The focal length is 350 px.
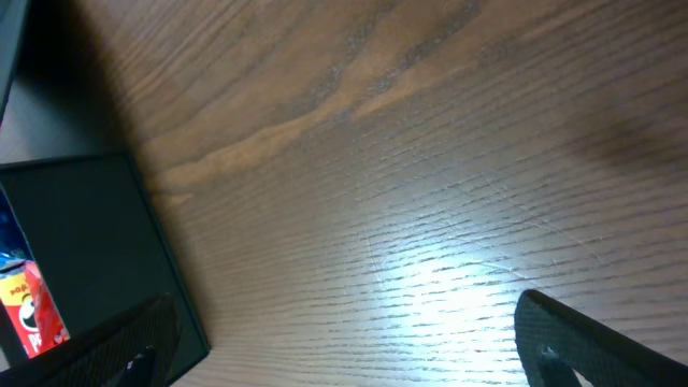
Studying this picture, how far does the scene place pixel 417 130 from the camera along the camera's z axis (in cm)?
15.2

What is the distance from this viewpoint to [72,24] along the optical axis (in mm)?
268

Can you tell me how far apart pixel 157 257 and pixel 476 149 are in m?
0.250

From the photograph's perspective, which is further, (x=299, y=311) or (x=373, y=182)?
(x=299, y=311)

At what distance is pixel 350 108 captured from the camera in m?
0.166

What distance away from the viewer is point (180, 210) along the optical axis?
0.258 metres

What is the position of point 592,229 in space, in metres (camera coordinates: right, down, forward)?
(0.093, 0.014, 0.128)

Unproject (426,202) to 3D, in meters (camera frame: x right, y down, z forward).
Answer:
(0.039, 0.005, 0.159)

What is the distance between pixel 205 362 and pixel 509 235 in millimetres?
271

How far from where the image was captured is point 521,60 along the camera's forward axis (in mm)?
126

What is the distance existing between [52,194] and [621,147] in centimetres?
31.2

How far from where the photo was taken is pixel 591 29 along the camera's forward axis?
0.114 m

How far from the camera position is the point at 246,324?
25.1 cm

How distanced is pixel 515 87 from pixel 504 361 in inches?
4.76

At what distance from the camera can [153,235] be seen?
0.275 meters

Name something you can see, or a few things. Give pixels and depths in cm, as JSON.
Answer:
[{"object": "container", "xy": [74, 237], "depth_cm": 23.5}]

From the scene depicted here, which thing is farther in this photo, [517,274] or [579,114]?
[517,274]

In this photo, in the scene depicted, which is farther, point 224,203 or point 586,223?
point 224,203
